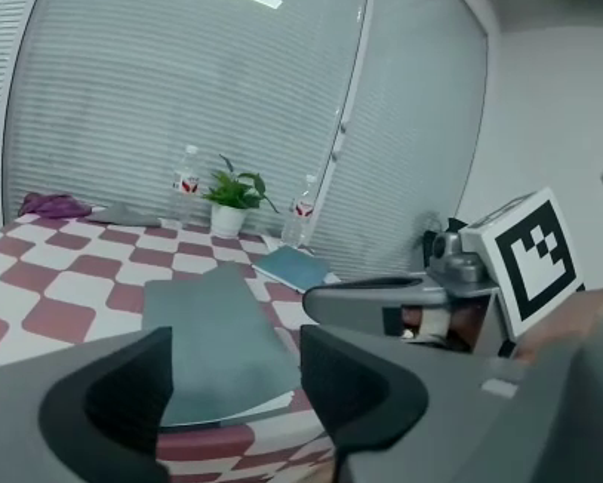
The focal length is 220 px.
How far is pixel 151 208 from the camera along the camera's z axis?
566 mm

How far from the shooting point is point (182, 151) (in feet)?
1.811

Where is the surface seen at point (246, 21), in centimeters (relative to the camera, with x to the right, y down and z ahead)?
(-12.1, -66.2, 48.1)

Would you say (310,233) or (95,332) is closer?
(95,332)

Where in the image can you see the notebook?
(208,326)

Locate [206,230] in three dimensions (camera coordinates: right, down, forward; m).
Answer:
(-0.271, -0.030, 0.603)

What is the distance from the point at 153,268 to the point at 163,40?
24.71 inches

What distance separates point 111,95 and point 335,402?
756 millimetres

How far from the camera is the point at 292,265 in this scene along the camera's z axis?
564 millimetres

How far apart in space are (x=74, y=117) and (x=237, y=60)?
51.3 centimetres

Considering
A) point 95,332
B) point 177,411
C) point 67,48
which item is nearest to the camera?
point 177,411

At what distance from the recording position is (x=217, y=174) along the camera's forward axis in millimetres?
626

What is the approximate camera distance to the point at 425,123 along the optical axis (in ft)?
3.214

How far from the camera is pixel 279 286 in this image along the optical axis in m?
0.459

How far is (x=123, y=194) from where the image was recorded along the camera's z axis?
509 mm

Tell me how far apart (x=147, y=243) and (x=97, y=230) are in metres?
0.128

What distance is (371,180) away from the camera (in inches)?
36.47

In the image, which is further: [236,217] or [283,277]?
[236,217]
